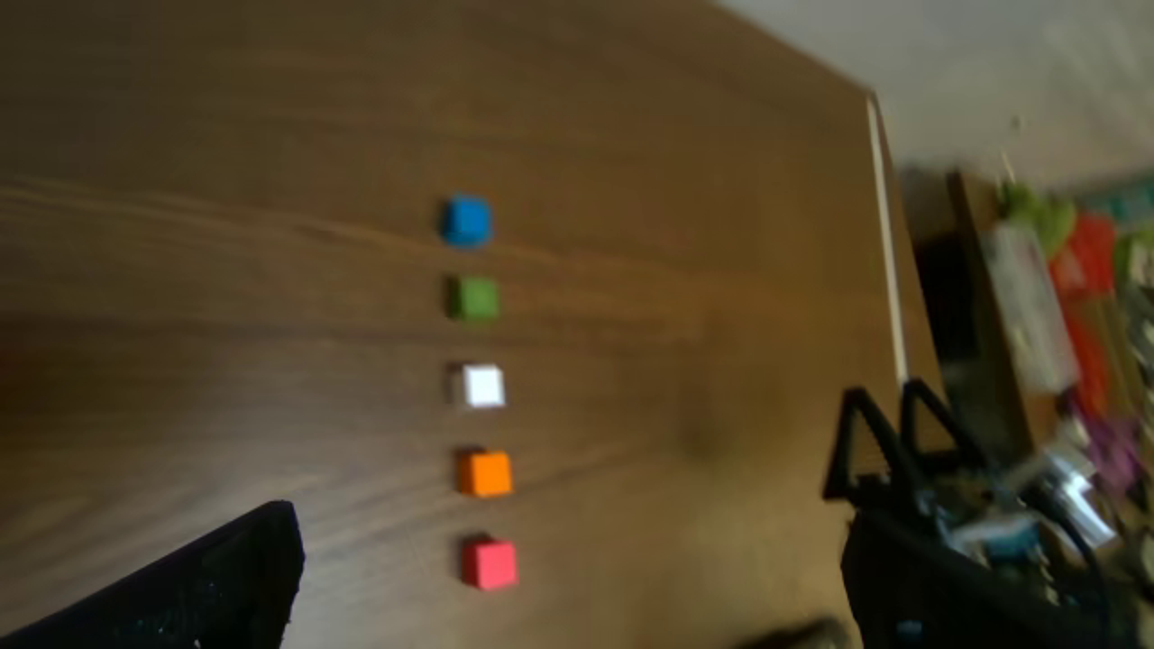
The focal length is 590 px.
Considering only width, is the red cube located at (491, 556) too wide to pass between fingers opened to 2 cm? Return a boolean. True
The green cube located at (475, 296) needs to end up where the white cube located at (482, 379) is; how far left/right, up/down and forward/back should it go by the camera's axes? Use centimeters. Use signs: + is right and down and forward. +0.6, +5.8, -1.0
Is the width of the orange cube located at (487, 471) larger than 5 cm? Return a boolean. False
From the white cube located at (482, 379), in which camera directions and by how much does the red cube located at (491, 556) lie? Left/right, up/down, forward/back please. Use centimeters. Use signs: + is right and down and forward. +0.9, +11.4, -2.5
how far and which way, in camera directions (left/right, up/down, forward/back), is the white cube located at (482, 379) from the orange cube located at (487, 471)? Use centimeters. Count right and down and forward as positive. -0.5, -6.1, +1.1
